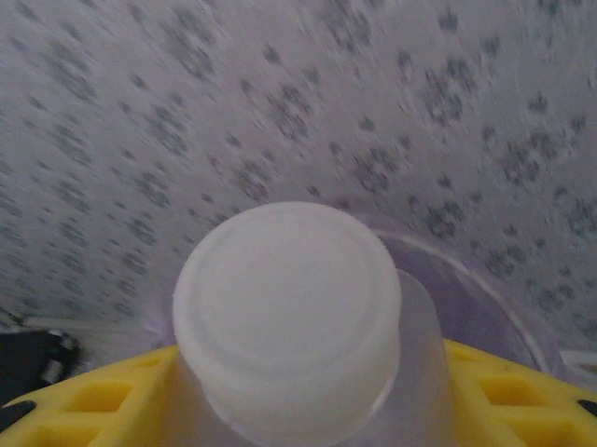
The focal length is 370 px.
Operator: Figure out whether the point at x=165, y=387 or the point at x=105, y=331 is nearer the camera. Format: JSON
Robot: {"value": "point at x=165, y=387"}
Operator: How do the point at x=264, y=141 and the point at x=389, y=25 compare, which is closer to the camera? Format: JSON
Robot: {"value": "point at x=389, y=25"}
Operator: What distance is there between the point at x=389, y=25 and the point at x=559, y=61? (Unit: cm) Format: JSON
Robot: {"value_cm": 10.8}
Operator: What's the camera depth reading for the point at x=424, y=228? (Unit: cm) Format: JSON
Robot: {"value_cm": 35.3}
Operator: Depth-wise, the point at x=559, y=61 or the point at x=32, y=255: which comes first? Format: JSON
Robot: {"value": "point at x=559, y=61"}
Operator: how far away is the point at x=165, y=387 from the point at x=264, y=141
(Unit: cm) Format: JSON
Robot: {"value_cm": 26.1}
